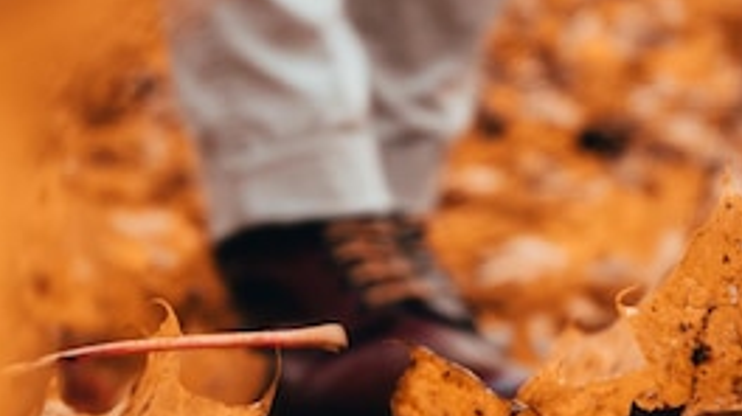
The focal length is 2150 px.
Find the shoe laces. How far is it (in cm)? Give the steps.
Pixel: (392, 265)
Edges: (330, 220), (470, 319)
Span in pixels = √((470 − 330)² + (319 − 220)²) = 171 px
Real span ≈ 11.5 cm
Distance from the camera = focal length × real span ÷ span in pixels = 2150 × 11.5 ÷ 171 = 144.6 cm
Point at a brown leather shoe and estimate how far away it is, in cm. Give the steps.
Pixel: (366, 304)
Edges: (217, 245), (510, 394)
Span in pixels = √((510 − 217)² + (394 − 245)²) = 329 px
Real span ≈ 21.5 cm
Distance from the camera = focal length × real span ÷ span in pixels = 2150 × 21.5 ÷ 329 = 140.5 cm
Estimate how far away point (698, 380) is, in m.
0.86
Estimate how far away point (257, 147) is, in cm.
146.9
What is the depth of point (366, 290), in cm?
141.0
